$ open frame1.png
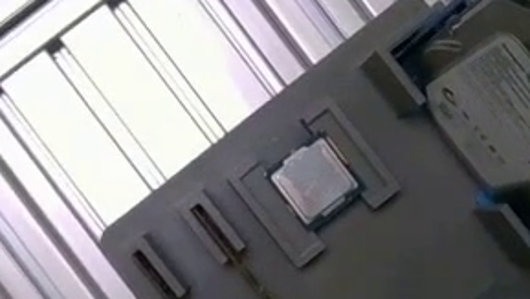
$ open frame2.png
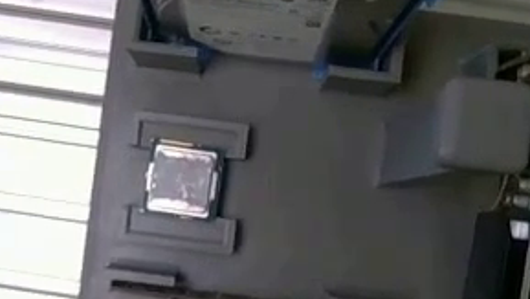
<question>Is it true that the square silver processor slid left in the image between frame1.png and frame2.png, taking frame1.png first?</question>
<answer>yes</answer>
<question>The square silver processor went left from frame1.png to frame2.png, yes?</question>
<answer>yes</answer>
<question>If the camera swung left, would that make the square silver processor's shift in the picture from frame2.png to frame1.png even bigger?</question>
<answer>yes</answer>
